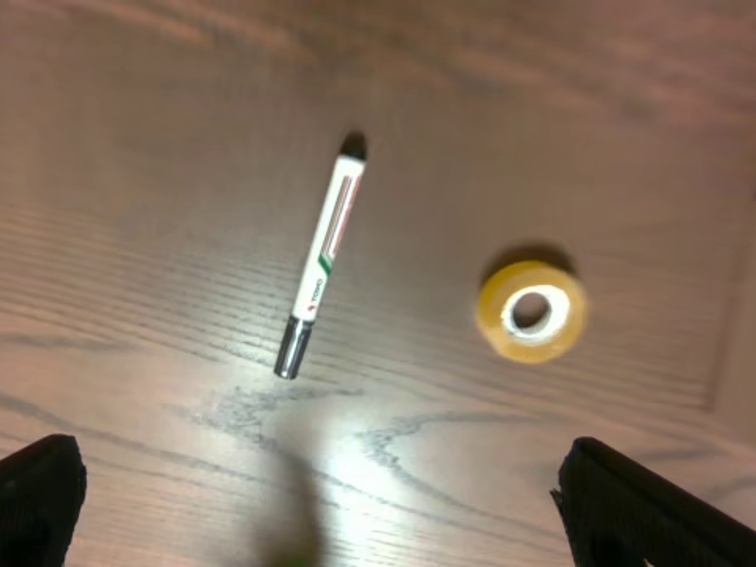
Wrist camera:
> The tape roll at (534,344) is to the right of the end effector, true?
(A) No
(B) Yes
(B) Yes
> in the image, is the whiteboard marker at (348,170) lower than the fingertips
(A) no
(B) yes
(A) no
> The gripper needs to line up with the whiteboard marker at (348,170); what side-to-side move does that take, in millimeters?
Right: 18 millimeters.
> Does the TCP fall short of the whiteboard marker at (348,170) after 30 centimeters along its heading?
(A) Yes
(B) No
(B) No
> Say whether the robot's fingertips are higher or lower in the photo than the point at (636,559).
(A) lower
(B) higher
(B) higher
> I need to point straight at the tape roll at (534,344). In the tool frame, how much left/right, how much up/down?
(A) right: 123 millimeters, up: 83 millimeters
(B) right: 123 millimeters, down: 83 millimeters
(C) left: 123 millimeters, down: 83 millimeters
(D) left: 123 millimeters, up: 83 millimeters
(B) right: 123 millimeters, down: 83 millimeters
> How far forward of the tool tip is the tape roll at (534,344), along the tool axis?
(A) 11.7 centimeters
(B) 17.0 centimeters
(B) 17.0 centimeters
